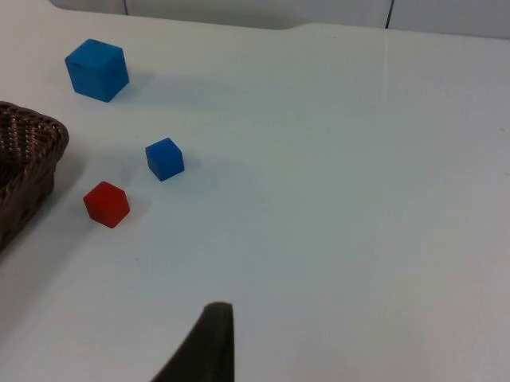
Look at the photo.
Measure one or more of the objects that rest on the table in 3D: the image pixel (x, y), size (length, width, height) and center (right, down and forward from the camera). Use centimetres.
- red cube: [107, 204], [3.3, 3.1, 2.9], [-14.3, 1.7, 47.6] cm
- small blue cube: [165, 159], [3.1, 2.7, 3.0], [-9.6, -3.2, 51.9] cm

